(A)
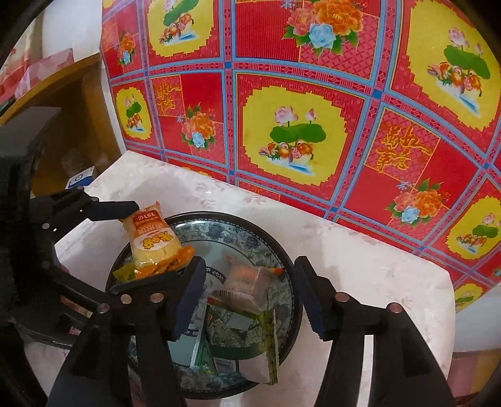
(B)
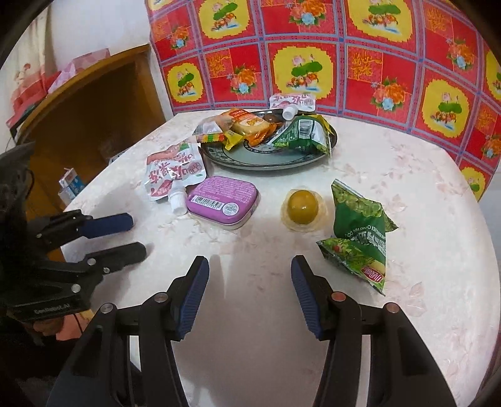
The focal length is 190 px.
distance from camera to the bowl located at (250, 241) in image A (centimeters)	19
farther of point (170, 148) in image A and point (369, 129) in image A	point (170, 148) in image A
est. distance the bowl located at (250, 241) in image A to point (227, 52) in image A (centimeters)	20
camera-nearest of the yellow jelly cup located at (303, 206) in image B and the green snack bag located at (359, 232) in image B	green snack bag
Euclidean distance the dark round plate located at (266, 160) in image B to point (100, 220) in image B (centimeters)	19
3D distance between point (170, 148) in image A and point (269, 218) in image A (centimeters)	21
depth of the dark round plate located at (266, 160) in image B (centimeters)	21
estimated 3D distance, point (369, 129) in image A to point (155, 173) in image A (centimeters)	29
